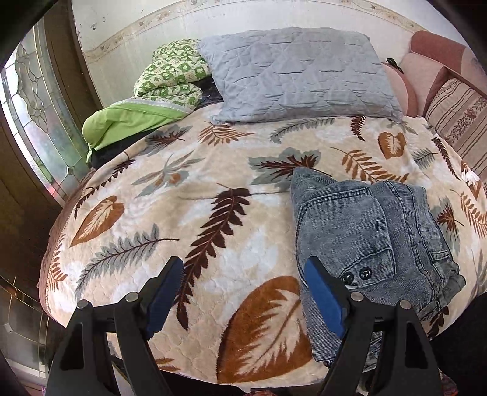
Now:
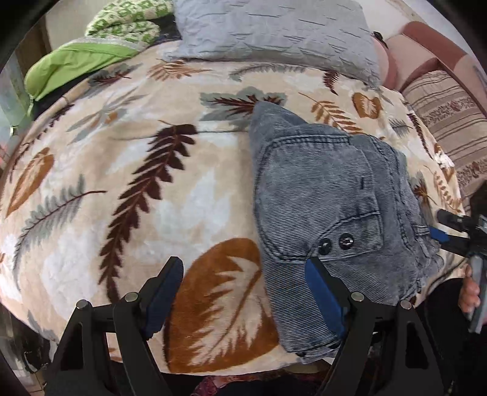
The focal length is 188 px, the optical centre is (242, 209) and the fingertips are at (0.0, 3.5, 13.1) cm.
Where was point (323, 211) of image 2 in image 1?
[345, 251]
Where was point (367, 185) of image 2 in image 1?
[381, 226]
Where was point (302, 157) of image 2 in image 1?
[328, 212]
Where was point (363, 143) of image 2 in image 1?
[380, 189]
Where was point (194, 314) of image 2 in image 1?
[247, 332]
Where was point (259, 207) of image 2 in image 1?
[298, 252]
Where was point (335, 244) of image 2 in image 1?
[356, 276]
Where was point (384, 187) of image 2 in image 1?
[398, 225]
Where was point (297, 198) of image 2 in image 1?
[325, 244]
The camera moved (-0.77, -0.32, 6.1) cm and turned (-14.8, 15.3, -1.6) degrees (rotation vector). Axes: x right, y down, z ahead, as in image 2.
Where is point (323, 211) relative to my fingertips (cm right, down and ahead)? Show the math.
In image 1: (345, 251)
Lens distortion: too large to triangulate
Estimated depth ≈ 14.2 cm
Right of the camera ≈ 6.6 cm
Down from the camera ≈ 0.1 cm
From the fingertips = (right, down, depth) − fingertips = (6.6, 0.1, 14.2) − (0.0, 3.5, 13.1) = (6.6, -3.4, 1.1) cm
Between the fingers? no
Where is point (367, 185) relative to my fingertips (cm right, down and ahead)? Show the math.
In image 1: (381, 226)
Lens distortion: too large to triangulate
Estimated depth ≈ 14.6 cm
Right of the camera ≈ 11.6 cm
Down from the camera ≈ -2.3 cm
From the fingertips = (right, down, depth) − fingertips = (11.6, -2.3, 14.6) − (0.0, 3.5, 13.1) = (11.6, -5.8, 1.5) cm
Between the fingers? no
